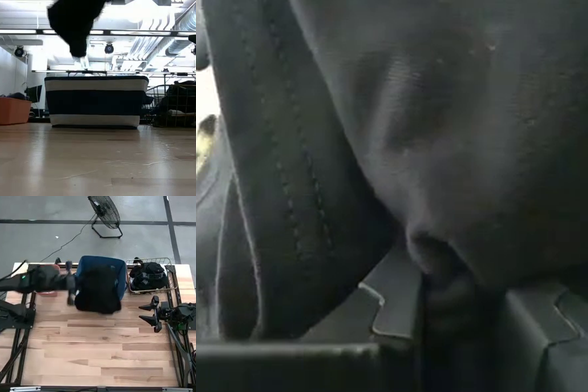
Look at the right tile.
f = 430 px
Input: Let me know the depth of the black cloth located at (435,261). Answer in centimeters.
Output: 8.1 cm.
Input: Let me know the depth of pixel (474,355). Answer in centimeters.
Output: 8.3 cm.
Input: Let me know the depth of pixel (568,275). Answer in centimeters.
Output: 8.1 cm.
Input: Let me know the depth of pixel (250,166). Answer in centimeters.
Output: 9.3 cm.
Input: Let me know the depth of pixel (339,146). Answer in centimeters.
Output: 9.5 cm.
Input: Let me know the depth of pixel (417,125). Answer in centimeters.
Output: 8.2 cm.
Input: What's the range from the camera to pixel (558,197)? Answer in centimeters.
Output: 7.6 cm.
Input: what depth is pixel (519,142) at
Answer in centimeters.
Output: 7.6 cm.
